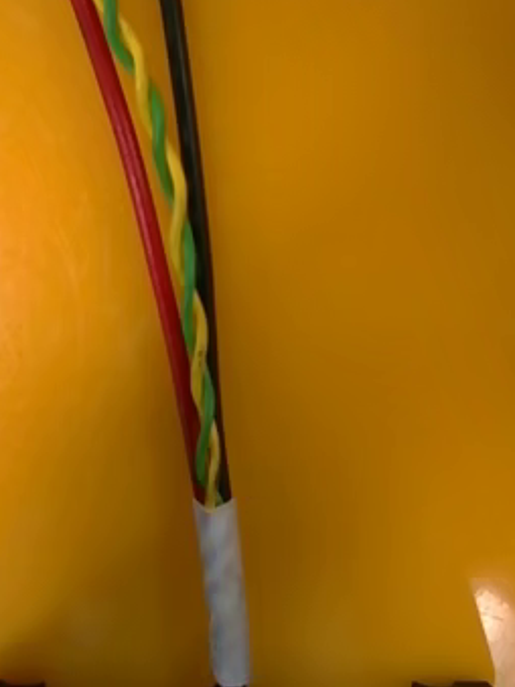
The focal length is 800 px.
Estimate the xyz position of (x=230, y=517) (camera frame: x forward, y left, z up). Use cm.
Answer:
(8.7, 0.3, -1.9)

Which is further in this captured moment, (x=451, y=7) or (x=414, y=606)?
(x=414, y=606)

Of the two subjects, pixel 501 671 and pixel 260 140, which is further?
pixel 501 671

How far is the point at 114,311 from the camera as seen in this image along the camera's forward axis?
0.269ft

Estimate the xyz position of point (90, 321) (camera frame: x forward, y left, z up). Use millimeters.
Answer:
(82, 17, 2)

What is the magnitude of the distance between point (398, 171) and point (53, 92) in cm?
3.4

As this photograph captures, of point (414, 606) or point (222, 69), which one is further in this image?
point (414, 606)

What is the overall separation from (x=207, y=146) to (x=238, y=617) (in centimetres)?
5.1

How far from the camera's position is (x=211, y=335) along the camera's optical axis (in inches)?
3.20

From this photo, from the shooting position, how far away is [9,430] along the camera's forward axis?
8.7cm

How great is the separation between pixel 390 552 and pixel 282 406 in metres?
0.023

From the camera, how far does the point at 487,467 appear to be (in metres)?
0.089

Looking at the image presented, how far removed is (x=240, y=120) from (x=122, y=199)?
0.014 metres

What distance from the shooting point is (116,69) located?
0.235 ft

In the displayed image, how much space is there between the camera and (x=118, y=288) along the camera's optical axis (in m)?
0.081

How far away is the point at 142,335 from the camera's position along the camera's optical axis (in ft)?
0.272

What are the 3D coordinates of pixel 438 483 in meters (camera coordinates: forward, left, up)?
(0.090, -0.020, -0.015)

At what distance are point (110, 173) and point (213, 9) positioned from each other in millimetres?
18

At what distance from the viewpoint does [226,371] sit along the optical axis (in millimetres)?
85

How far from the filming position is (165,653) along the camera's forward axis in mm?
98
